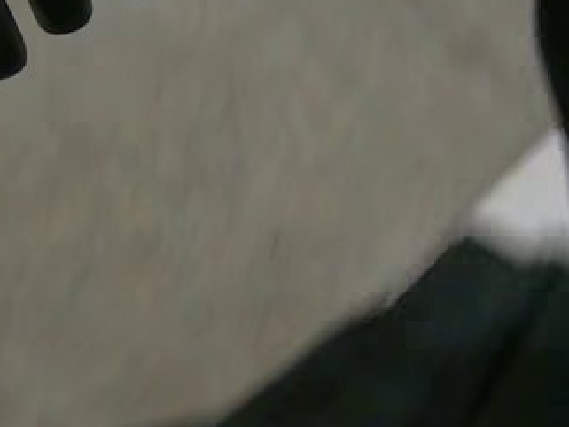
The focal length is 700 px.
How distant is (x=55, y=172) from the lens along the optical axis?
526mm

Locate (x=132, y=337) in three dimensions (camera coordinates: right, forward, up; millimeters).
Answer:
(-121, 549, -98)

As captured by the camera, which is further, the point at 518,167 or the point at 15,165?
the point at 518,167

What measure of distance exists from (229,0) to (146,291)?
240mm

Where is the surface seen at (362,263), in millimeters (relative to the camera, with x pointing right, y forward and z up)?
(66, 595, -42)

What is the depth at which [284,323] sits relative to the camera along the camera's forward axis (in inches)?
22.86

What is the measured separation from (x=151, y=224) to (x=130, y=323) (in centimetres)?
8.0

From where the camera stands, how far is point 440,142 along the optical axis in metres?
0.606

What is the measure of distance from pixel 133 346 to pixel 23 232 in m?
0.123

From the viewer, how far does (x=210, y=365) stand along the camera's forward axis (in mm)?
567

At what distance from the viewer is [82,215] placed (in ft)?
1.749

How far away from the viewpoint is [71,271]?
53.4 centimetres

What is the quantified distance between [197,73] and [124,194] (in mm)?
111

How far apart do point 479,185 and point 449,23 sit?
142 mm

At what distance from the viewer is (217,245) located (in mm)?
562

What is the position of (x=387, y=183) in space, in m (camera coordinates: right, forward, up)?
(0.087, 0.596, 0.026)

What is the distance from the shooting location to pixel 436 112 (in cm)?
60.4

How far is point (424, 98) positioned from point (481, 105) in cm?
5.5

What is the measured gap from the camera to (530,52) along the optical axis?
62.3 centimetres
